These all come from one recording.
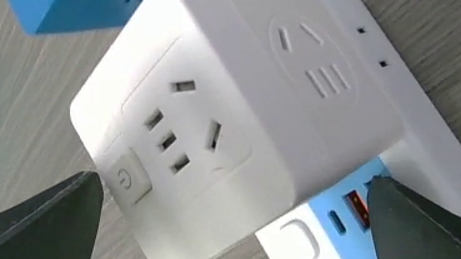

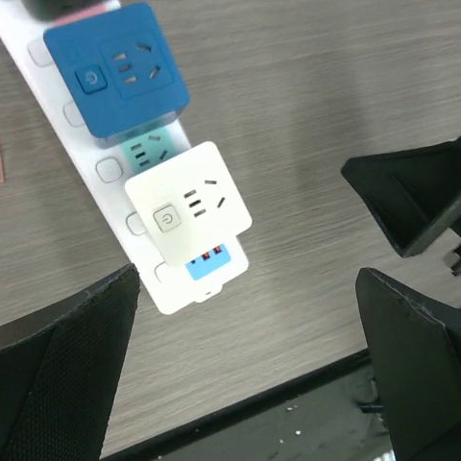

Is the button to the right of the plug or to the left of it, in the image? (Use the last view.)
left
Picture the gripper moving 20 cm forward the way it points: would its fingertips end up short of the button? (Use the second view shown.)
no
